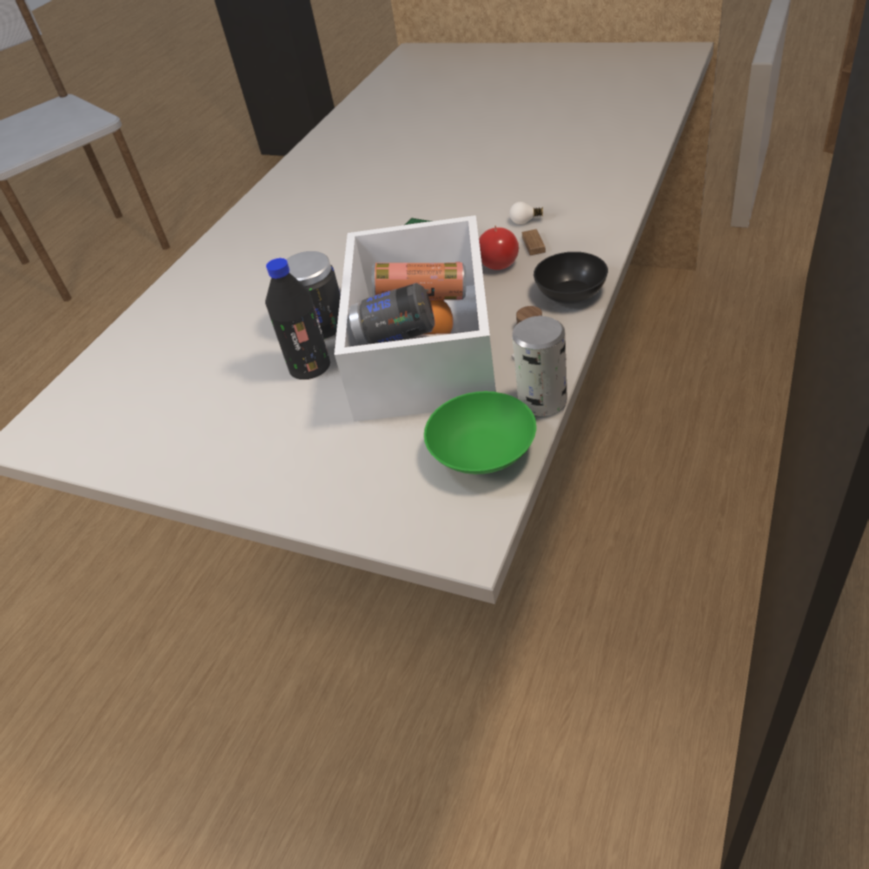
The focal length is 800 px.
How far from the bowl located at <570, 276> is the block located at <534, 242>? Measure in metres.

Somewhere around 0.12 metres.

How far from the can located at <425, 274> is the jar located at <392, 315>? Measure in metres.

Somewhere around 0.12 metres.

How far from the surface at <361, 350> is the surface at <540, 484>? Measure in metres.

Somewhere around 0.29 metres.

How far from the surface at <744, 592> is the surface at <461, 255>? Measure in metres.

Somewhere around 0.86 metres.

How far from the surface at <76, 545> is the surface at <480, 411>? Measure in metres.

Somewhere around 1.25 metres.

